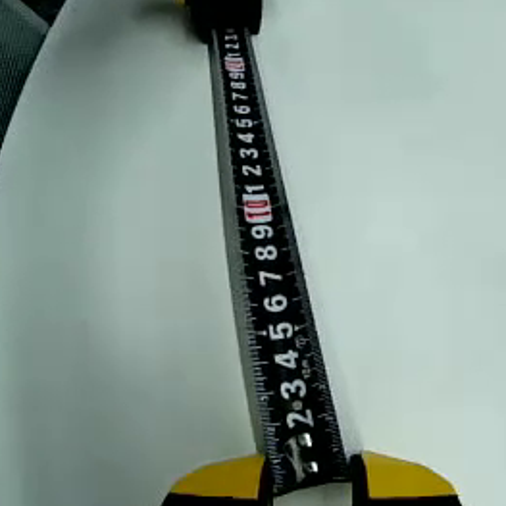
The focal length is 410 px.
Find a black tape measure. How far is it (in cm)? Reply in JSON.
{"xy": [285, 372], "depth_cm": 12.5}
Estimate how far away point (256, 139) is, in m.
0.177
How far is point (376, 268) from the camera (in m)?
0.152
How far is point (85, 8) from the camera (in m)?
0.259
